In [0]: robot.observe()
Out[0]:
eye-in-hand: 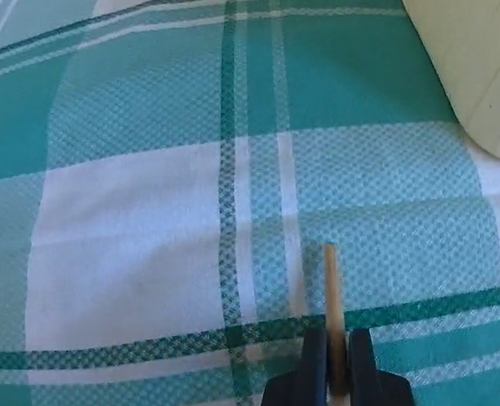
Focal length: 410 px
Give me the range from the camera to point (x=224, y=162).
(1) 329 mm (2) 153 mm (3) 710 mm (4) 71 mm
2
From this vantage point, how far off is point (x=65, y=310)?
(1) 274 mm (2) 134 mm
2
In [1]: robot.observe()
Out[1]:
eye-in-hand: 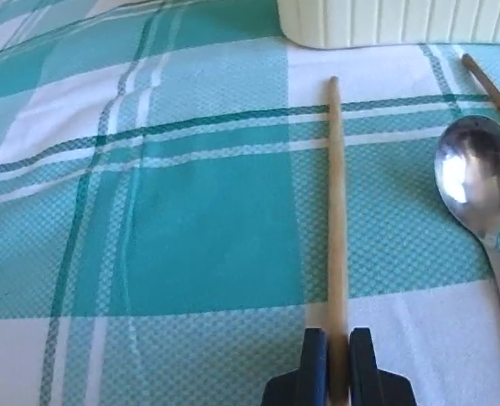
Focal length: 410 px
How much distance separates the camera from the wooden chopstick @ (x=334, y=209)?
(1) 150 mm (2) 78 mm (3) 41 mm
1
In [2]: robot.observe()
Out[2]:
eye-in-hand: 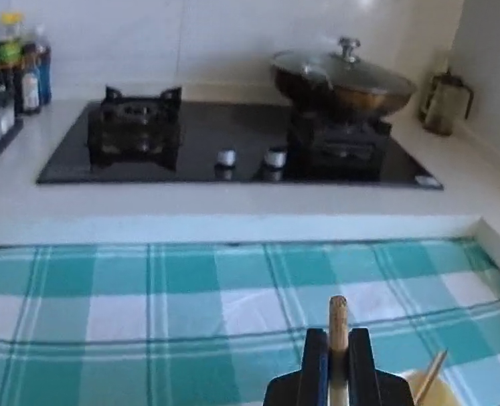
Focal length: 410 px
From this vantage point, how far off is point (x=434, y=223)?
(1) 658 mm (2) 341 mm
1
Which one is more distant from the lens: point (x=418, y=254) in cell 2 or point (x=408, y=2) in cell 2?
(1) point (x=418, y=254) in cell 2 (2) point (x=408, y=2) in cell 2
2
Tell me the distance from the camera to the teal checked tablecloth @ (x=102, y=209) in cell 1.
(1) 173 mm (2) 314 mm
1
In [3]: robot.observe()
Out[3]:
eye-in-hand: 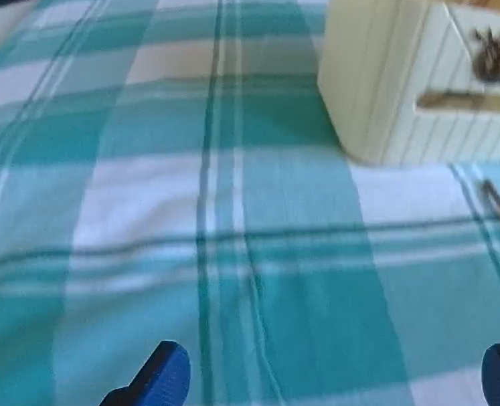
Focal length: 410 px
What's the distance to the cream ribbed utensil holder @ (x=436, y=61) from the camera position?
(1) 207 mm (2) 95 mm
1
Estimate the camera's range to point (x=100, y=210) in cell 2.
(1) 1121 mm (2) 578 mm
2
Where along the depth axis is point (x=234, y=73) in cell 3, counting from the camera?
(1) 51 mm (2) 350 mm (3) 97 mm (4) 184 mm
2
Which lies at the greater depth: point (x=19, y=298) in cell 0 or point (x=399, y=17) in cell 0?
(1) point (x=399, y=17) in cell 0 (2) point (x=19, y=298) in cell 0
1
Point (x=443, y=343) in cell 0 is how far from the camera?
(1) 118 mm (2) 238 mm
1
